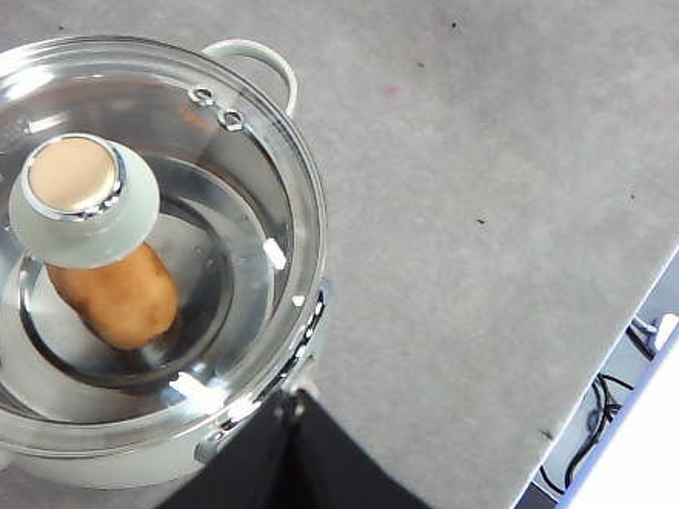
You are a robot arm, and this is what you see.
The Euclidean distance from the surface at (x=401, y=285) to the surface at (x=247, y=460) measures 427 mm.
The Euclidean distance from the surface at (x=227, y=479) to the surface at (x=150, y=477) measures 318 mm.
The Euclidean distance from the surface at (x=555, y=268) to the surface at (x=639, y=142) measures 141 mm.
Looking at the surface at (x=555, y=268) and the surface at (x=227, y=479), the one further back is the surface at (x=555, y=268).
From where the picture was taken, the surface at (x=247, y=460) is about 99 mm away.
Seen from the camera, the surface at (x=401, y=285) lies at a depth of 522 mm.
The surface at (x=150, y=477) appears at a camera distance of 383 mm.
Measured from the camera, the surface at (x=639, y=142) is 595 mm away.
